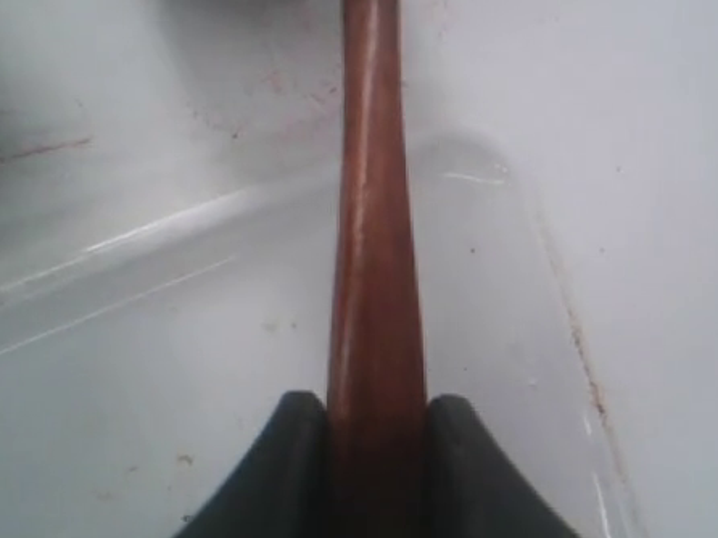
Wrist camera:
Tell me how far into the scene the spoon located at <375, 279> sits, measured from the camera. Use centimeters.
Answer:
11.1
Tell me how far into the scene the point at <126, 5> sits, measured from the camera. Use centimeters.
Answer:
22.9
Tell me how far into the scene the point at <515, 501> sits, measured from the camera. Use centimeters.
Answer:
8.7
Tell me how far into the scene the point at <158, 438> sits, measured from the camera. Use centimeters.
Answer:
22.7
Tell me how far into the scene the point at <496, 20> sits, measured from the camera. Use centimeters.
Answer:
27.5
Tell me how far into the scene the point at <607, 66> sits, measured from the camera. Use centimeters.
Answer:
29.2
